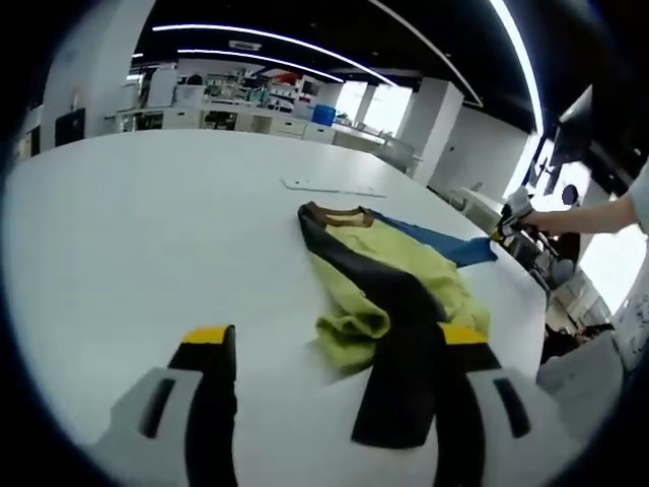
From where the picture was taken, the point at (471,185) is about 161.9 inches away.
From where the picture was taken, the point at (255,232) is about 11.0 inches away.
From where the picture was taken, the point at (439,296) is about 9.1 inches away.
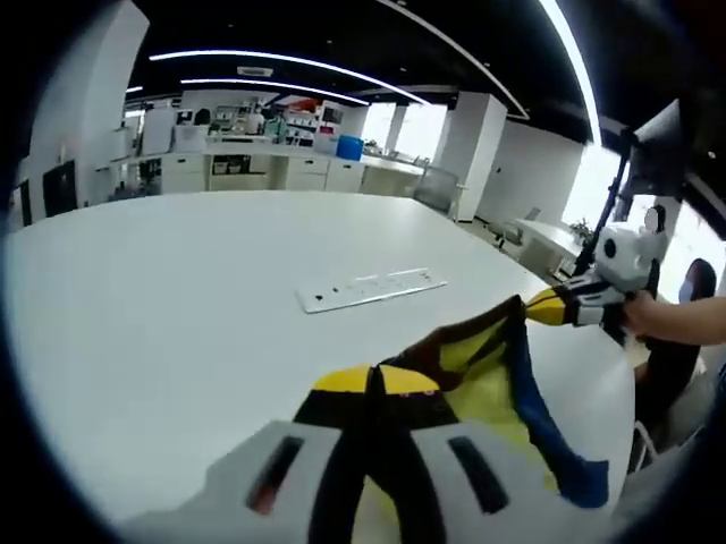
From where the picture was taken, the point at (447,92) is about 149.9 inches away.
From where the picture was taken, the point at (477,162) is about 146.8 inches away.
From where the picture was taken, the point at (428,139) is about 195.2 inches away.
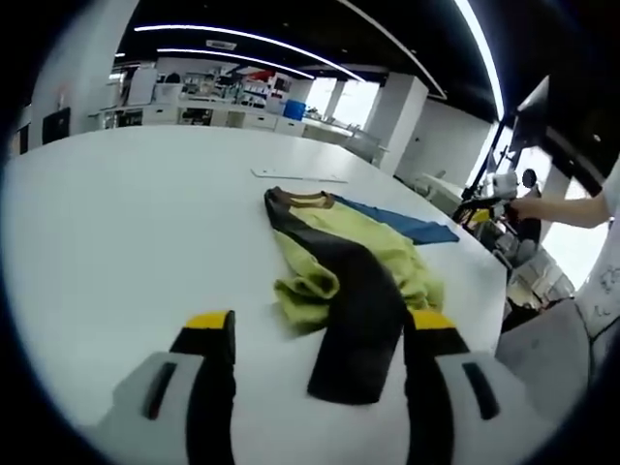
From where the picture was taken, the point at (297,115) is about 92.3 inches away.
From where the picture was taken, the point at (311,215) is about 13.9 inches away.
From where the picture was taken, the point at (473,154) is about 138.8 inches away.
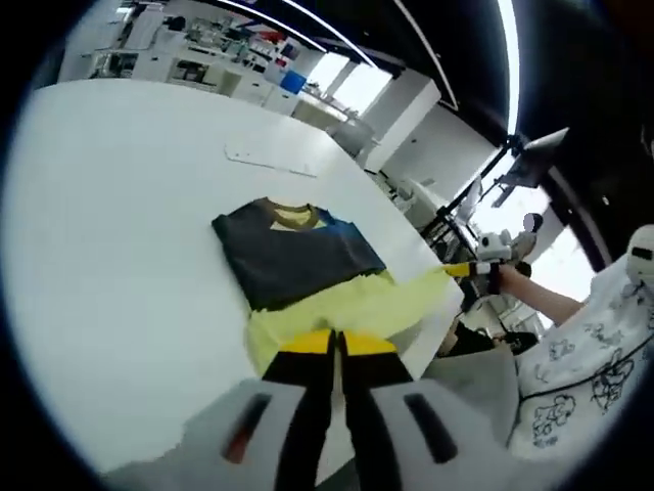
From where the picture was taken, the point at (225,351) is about 7.4 inches away.
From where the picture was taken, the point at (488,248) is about 15.8 inches away.
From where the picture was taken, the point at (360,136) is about 108.3 inches away.
